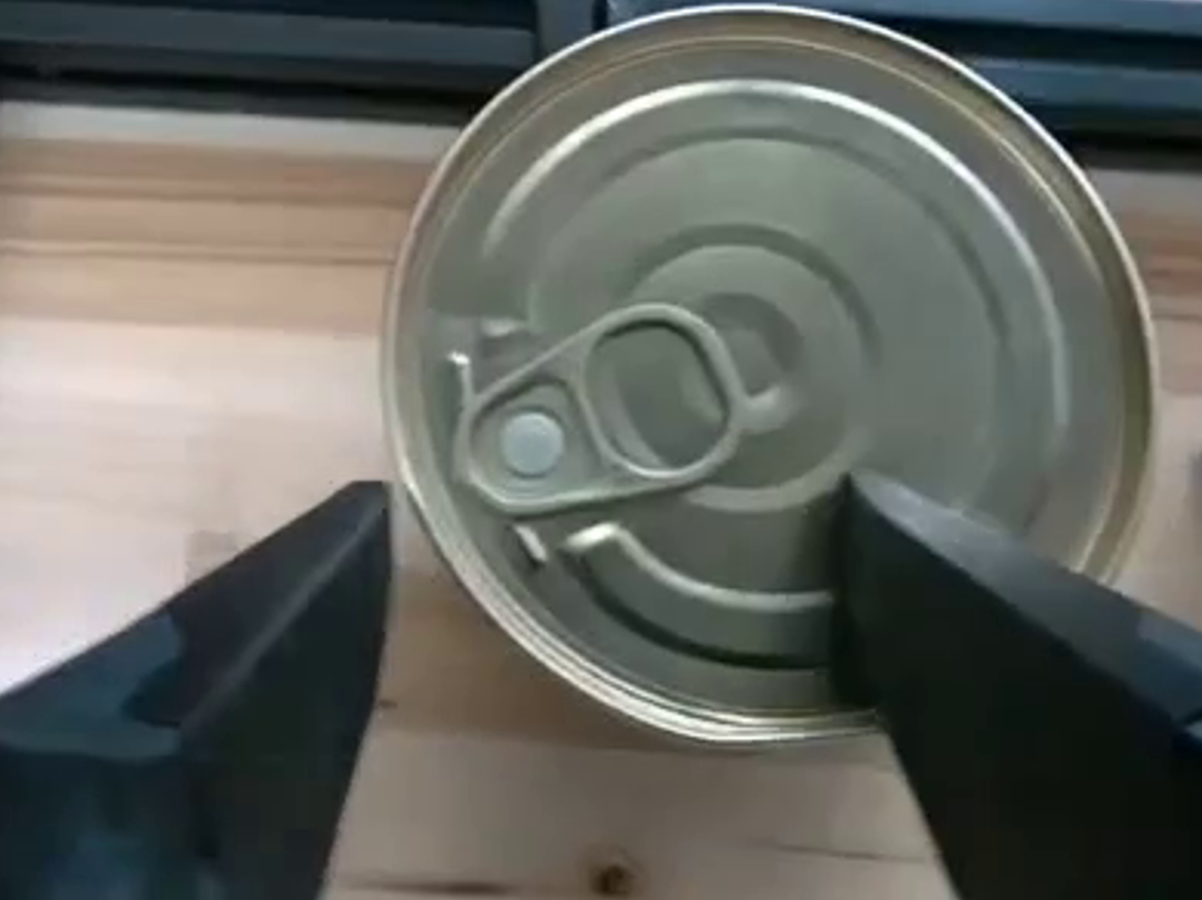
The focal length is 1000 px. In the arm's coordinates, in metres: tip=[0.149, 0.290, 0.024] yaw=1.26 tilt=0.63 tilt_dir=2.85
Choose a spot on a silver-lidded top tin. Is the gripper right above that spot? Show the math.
Silver-lidded top tin: pixel (765, 282)
Spot straight below the gripper: (628, 532)
Gap right in the picture ≈ 0.015 m
Gap up in the picture ≈ 0.027 m
Picture right, in the arm's axes = (cos(yaw), sin(yaw)) = (cos(1.26), sin(1.26)) = (0.306, 0.952)
Picture up, in the arm's axes = (-sin(yaw), cos(yaw)) = (-0.952, 0.306)
Move = gap right × picture right + gap up × picture up = 0.015 × (0.306, 0.952) + 0.027 × (-0.952, 0.306) = (-0.021, 0.023) m
Target = tip + move = (0.149, 0.290) + (-0.021, 0.023) = (0.128, 0.313) m
Distance to move = √((-0.021)² + 0.023²) = 0.031 m
Lined up (within 0.02 m)? 0.031 ≥ 0.02, so no
